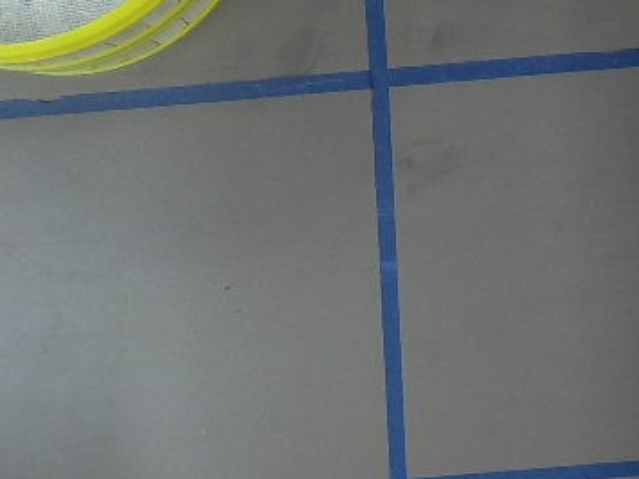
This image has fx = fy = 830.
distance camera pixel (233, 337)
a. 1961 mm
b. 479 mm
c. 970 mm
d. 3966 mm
b
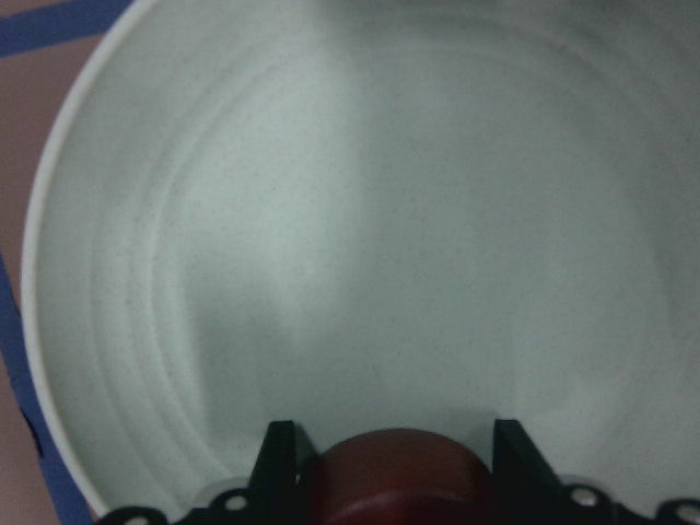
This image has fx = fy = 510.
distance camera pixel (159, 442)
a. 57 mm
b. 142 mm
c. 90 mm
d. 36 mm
b
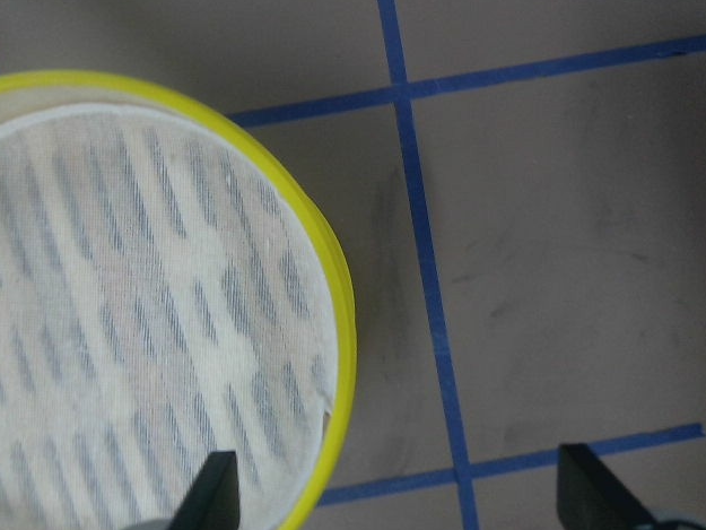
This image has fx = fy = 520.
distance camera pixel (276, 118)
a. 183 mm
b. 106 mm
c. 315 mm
c
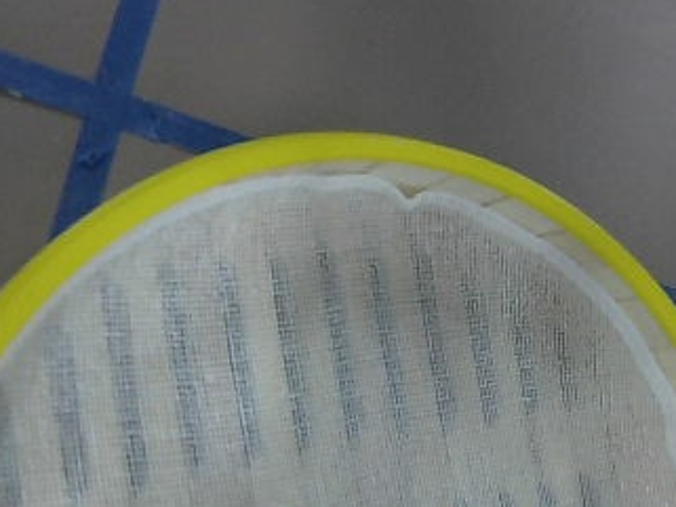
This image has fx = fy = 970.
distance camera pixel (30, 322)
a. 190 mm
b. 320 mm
a
